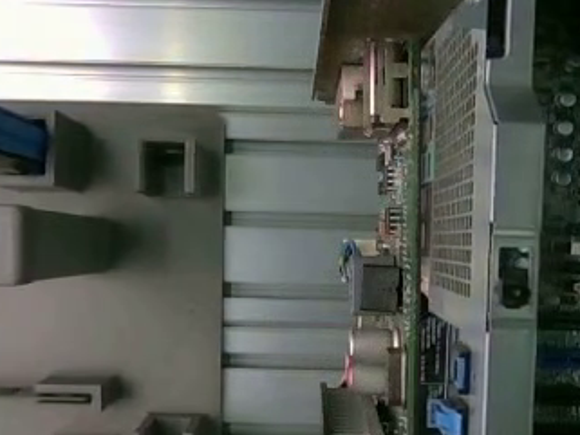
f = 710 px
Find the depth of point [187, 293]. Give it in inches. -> 15.5 inches
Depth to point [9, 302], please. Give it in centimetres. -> 39.6 centimetres
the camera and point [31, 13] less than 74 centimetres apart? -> yes
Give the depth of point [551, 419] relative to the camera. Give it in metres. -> 0.371 metres
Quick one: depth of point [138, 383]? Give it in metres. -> 0.393 metres
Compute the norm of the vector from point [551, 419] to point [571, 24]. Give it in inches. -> 8.3 inches
